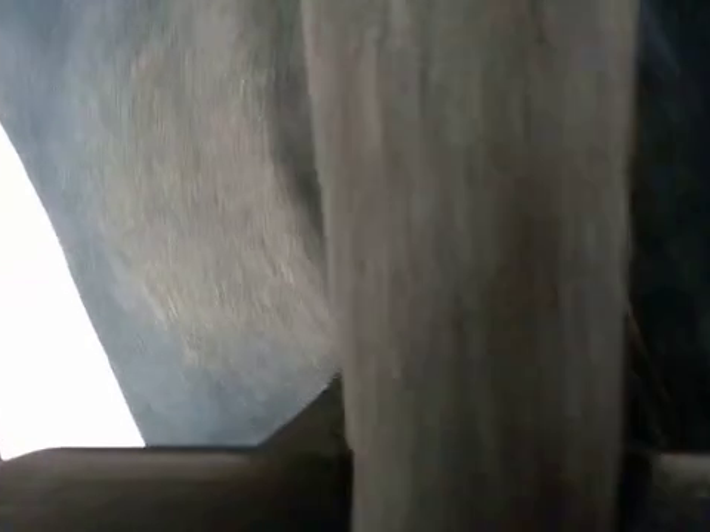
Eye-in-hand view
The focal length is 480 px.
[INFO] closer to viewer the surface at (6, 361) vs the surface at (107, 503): The surface at (107, 503)
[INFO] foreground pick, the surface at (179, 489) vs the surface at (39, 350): The surface at (179, 489)
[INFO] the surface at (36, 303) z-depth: 30 cm
